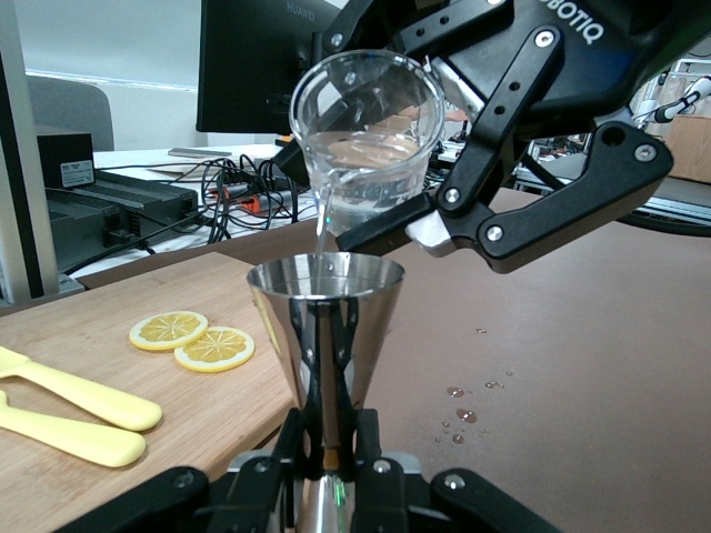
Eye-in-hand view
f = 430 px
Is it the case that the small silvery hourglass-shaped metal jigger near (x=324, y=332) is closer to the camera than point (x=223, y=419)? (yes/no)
yes
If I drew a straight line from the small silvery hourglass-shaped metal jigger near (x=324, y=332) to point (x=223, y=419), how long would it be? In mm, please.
192 mm
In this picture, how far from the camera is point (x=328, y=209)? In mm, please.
174 mm
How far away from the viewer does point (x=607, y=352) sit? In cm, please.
45.3 cm
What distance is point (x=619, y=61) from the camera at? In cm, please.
15.5 cm
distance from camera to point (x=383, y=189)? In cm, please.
16.9 cm
